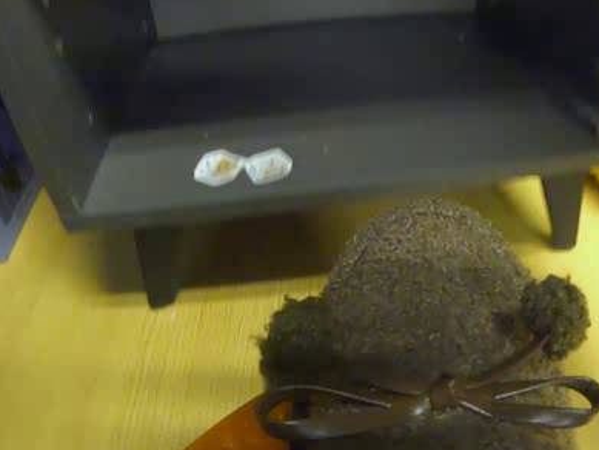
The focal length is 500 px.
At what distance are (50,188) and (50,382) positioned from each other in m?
0.17

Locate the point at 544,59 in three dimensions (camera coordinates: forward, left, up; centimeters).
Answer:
(35.6, -19.9, 15.2)

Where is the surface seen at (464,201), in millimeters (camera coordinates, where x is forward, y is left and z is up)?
(429, -145, 22)

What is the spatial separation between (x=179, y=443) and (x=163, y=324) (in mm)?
107

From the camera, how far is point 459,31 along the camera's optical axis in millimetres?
437

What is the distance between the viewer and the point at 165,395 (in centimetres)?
31.0

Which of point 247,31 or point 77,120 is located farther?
point 247,31

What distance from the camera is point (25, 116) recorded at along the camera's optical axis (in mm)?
223

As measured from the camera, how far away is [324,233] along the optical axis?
417mm

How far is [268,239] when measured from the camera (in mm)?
417

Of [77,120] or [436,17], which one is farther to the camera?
[436,17]

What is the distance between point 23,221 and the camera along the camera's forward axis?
466 mm

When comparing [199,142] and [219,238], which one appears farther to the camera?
[219,238]

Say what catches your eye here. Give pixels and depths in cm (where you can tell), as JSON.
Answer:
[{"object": "fuzzy brown shoe", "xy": [425, 327]}, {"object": "dark bottom board", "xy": [411, 141], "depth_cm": 29.5}, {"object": "dark shoe cabinet", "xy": [73, 65], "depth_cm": 27.3}]

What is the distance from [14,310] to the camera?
0.38 meters

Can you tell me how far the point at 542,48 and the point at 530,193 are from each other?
0.497ft

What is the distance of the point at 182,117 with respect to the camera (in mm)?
344

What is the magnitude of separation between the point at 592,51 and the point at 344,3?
285 millimetres
